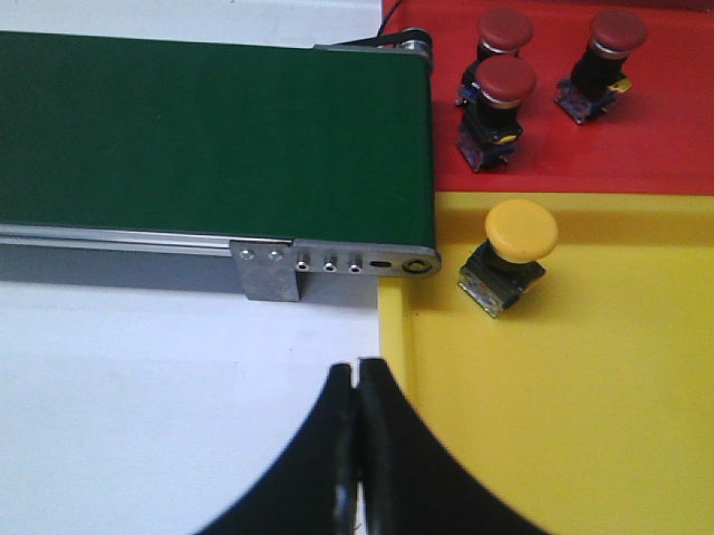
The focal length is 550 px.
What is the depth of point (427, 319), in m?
0.34
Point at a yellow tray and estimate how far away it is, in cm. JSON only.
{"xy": [571, 400], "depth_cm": 31.8}
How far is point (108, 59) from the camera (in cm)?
35.1
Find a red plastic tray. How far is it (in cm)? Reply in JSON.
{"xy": [650, 145], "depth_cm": 41.8}
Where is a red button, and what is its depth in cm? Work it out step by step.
Location: (618, 30)
Edge pixels: (590, 30), (646, 30)
Span in the image = 646 - 590 = 56 px
Actual span: about 3.6 cm
Depth = focal length * actual span / span in the image = 550 * 3.6 / 56 = 35.4 cm
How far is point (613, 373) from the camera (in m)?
0.33
